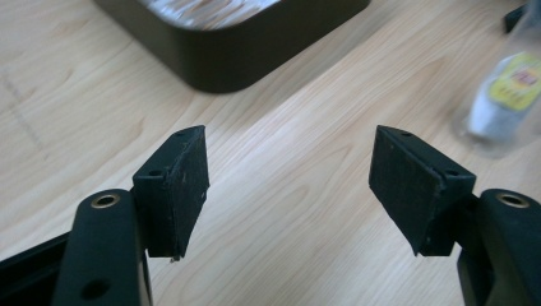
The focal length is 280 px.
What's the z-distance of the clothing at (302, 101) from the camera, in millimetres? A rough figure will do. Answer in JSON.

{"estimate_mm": null}

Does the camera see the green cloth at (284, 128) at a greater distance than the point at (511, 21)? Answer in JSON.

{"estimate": null}

Depth comparison between the tray at (255, 58) and the point at (179, 199): which is farther? Answer in JSON.

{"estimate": "tray at (255, 58)"}

